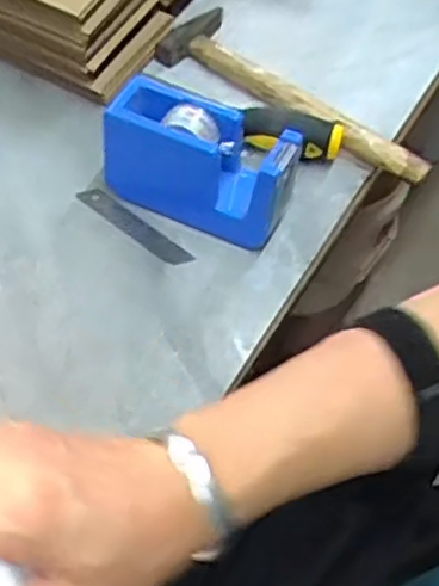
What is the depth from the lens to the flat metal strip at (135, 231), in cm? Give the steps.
Opposite edges: (83, 190), (184, 263)
Physical size across the line of sight: about 9.2 cm
Size in the image = sqrt((184 - 83)^2 + (263 - 190)^2) = 125 px
Focal length: about 760 px
Depth = focal length * physical size / size in the image = 760 * 9.2 / 125 = 55.9 cm
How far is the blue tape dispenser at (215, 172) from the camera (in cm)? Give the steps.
Opposite edges: (103, 119), (291, 194)
Physical size across the line of sight: about 14.4 cm
Size in the image = sqrt((291 - 103)^2 + (194 - 119)^2) = 202 px
Depth = focal length * physical size / size in the image = 760 * 14.4 / 202 = 54.2 cm
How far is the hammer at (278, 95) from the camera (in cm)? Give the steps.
Opposite edges: (160, 39), (431, 169)
Physical size across the line of sight: about 24.3 cm
Size in the image = sqrt((431 - 160)^2 + (169 - 39)^2) = 301 px
Depth = focal length * physical size / size in the image = 760 * 24.3 / 301 = 61.4 cm
